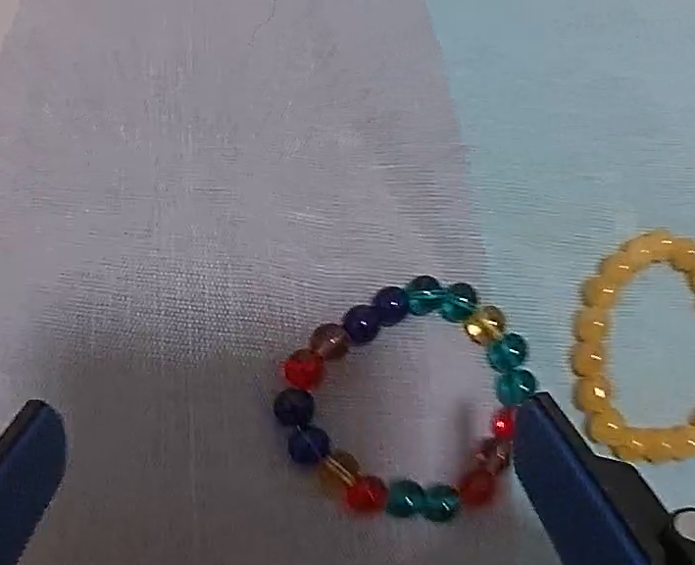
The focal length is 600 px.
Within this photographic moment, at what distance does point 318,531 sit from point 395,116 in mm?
117

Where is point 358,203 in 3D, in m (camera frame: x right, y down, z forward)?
(0.003, -0.021, 0.164)

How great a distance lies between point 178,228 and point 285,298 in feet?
0.11

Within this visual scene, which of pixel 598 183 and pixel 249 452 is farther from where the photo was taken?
pixel 598 183

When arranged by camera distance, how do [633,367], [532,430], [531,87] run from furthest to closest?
[531,87], [633,367], [532,430]

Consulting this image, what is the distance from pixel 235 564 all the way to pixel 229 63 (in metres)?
0.14

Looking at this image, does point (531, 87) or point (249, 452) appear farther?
point (531, 87)

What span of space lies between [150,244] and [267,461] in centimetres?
6.4

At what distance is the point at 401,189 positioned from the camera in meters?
0.17

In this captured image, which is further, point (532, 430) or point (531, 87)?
point (531, 87)

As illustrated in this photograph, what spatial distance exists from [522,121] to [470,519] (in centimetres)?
11.7

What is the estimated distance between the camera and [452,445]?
0.490 ft

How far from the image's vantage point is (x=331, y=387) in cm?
15.0

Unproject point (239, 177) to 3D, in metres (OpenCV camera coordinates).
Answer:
(-0.030, -0.029, 0.163)

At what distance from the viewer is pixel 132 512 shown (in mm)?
136

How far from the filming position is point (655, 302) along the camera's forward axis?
0.17 metres

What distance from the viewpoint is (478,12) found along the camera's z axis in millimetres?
189

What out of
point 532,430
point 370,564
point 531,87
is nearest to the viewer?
point 532,430

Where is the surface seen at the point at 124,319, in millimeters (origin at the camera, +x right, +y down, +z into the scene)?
(-57, 10, 148)

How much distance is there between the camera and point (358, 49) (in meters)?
0.18

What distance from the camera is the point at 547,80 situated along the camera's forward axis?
183 mm

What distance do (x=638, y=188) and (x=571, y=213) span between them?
2.8 centimetres

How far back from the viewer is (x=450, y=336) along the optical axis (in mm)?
157
